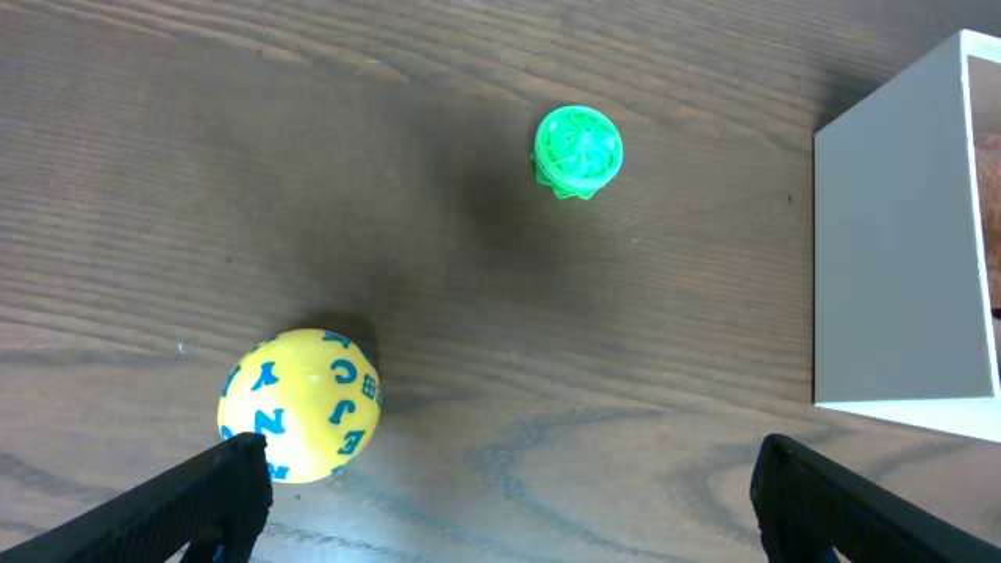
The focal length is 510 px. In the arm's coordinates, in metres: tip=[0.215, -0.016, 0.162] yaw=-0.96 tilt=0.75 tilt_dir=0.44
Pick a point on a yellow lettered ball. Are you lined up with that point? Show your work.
Yellow lettered ball: at (301, 402)
Spot straight below the gripper: (443, 440)
Offset right in the picture ≈ -0.059 m
Offset up in the picture ≈ 0.015 m
Picture right, in the arm's axes = (cos(yaw), sin(yaw)) = (cos(-0.96), sin(-0.96)) = (0.574, -0.819)
Picture up, in the arm's axes = (-sin(yaw), cos(yaw)) = (0.819, 0.574)
Move = offset right · picture right + offset up · picture up = -0.059 · (0.574, -0.819) + 0.015 · (0.819, 0.574) = (-0.022, 0.057) m
Target = tip + move = (0.215, -0.016) + (-0.022, 0.057) = (0.193, 0.041) m
Length of the move = √((-0.022)² + 0.057²) = 0.061 m
Lined up (within 0.02 m)? 0.061 ≥ 0.02, so no
